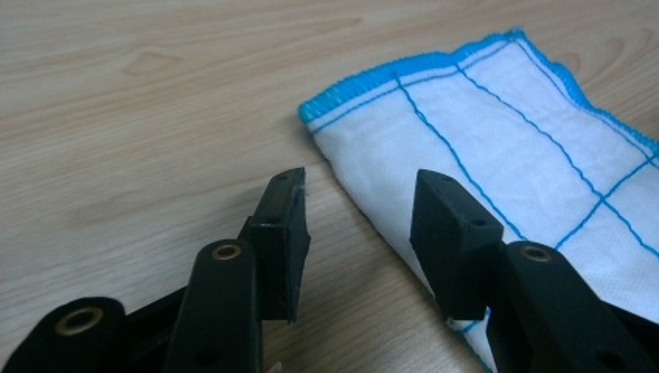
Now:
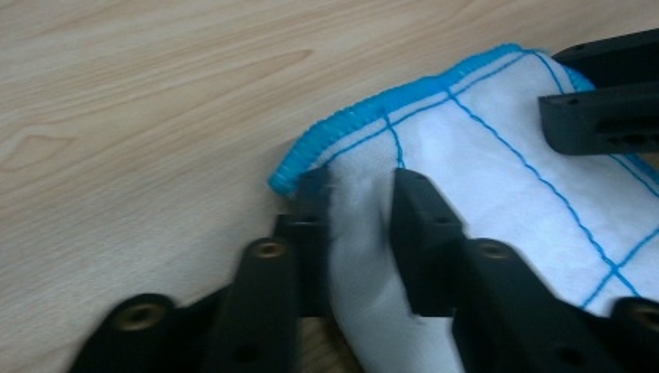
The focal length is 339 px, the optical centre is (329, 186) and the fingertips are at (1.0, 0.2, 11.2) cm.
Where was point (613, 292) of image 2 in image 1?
[602, 215]
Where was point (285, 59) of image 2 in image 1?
[341, 23]
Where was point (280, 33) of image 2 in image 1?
[336, 4]
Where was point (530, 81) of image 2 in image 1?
[520, 63]
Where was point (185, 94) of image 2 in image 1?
[265, 37]
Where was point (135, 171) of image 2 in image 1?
[229, 85]
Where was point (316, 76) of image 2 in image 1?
[365, 37]
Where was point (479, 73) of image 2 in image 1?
[479, 54]
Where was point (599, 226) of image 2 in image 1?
[588, 166]
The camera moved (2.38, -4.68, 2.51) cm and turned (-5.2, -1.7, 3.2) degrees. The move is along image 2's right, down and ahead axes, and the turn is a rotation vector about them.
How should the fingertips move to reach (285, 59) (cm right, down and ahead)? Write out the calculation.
In image 1: (341, 23)
Lens distortion: small
With the camera's turn undone = (341, 23) rotated by (5.2, 1.7, -3.2) degrees = (341, -18)
Disparity in y = -18 - 59 = -77 px
Pixels from centre = -18 - 186 = -204 px
Depth = (focal length * move down - pixels from centre * move ahead) / disparity = (339 * (-4.68) - (-204) * 2.51) / (-77) = (-1586.52 - (-512.04)) / (-77) = -1074.48 / (-77) = 14.0 cm
Right of the camera = (x - centre x) * depth / focal length = (285 - 329) * 14.0 / 339 = -1.8 cm
Down from the camera = (y - centre y) * depth / focal length = (59 - 186) * 14.0 / 339 = -5.2 cm
From the fingertips = (right, down, depth) - fingertips = (-1.8, -5.2, 14.0) - (1.0, 0.2, 11.2) = (-2.8, -5.4, 2.8) cm
Between the fingers? no
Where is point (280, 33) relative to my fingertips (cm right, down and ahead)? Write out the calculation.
In image 1: (336, 4)
Lens distortion: small
With the camera's turn undone = (336, 4) rotated by (5.2, 1.7, -3.2) degrees = (335, -38)
Disparity in y = -38 - 33 = -71 px
Pixels from centre = -38 - 186 = -224 px
Depth = (focal length * move down - pixels from centre * move ahead) / disparity = (339 * (-4.68) - (-224) * 2.51) / (-71) = (-1586.52 - (-562.24)) / (-71) = -1024.28 / (-71) = 14.4 cm
Right of the camera = (x - centre x) * depth / focal length = (280 - 329) * 14.4 / 339 = -2.1 cm
Down from the camera = (y - centre y) * depth / focal length = (33 - 186) * 14.4 / 339 = -6.5 cm
From the fingertips = (right, down, depth) - fingertips = (-2.1, -6.5, 14.4) - (1.0, 0.2, 11.2) = (-3.1, -6.7, 3.2) cm
Between the fingers? no
